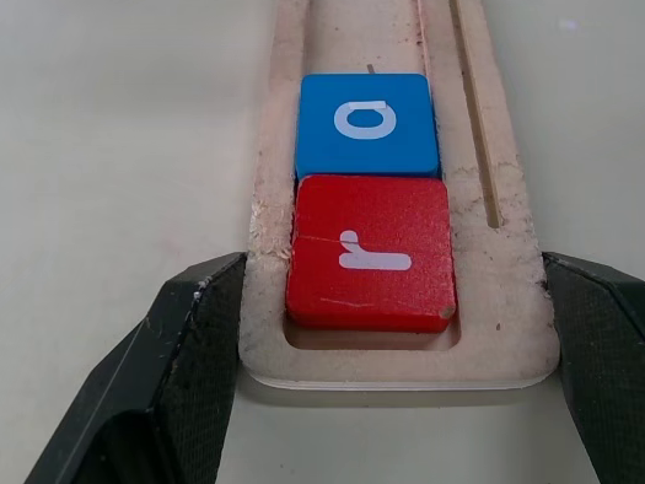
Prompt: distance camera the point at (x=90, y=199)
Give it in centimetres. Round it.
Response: 11 centimetres

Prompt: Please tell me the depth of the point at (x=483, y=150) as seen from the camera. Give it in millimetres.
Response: 106 millimetres

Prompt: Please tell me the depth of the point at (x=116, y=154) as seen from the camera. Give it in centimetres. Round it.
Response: 11 centimetres

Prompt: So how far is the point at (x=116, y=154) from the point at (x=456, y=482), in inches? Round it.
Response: 4 inches

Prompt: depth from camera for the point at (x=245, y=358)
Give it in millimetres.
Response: 85 millimetres

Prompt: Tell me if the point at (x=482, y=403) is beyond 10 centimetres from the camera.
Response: No

